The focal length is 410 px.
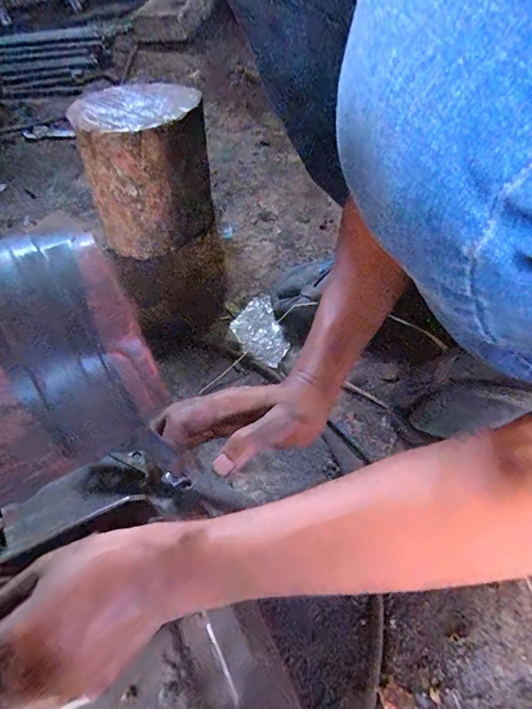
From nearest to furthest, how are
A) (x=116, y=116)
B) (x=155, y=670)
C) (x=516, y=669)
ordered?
(x=155, y=670)
(x=516, y=669)
(x=116, y=116)

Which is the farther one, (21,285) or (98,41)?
(98,41)

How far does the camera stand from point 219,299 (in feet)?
2.025

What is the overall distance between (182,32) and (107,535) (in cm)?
153.3

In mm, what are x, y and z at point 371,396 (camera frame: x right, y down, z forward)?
(126, 51, 488)

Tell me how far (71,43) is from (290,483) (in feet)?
4.963

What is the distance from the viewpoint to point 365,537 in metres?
0.225

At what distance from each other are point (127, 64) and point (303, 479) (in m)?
1.411

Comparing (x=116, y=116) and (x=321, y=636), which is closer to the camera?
(x=321, y=636)

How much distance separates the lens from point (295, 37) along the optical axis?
35.8cm

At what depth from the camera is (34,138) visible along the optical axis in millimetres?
1002

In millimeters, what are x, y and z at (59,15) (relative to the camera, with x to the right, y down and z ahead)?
(-812, -1332, 1596)

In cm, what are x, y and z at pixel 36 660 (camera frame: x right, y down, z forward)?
(-12.2, 16.3, 21.6)

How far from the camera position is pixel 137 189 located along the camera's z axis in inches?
23.11

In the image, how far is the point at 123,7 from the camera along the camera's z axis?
69.57 inches

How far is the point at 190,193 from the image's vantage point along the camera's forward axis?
0.660 metres

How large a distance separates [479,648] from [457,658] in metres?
0.020

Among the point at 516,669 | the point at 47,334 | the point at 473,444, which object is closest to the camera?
the point at 47,334

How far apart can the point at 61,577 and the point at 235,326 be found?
1.211ft

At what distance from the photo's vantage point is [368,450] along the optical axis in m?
0.450

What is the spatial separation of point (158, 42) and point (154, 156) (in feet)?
3.440

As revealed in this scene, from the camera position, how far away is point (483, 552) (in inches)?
8.10
